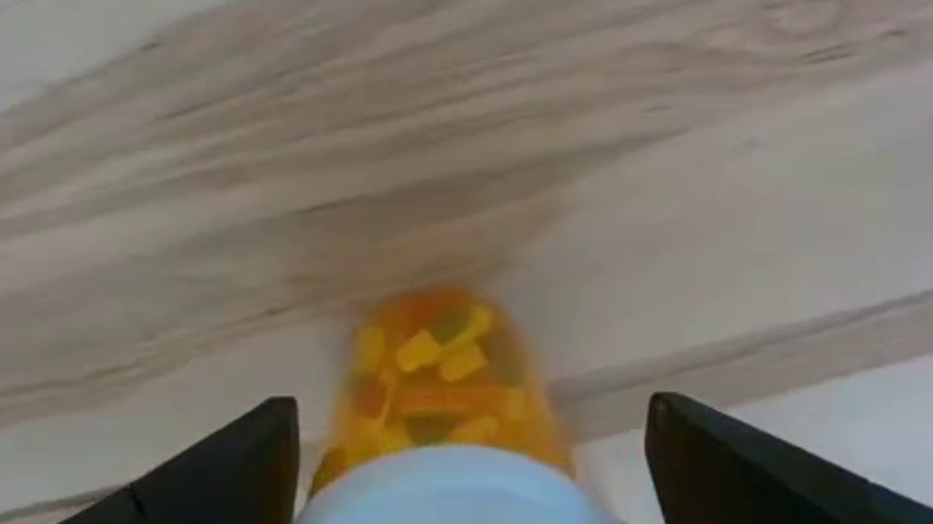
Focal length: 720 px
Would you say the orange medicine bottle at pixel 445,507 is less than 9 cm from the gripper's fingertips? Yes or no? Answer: Yes
